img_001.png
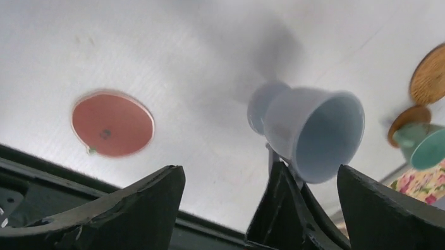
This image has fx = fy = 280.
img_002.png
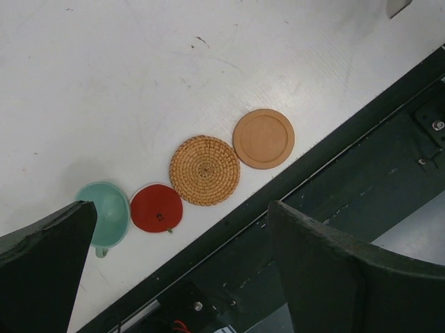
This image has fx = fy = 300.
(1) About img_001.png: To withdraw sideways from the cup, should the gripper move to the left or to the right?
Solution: left
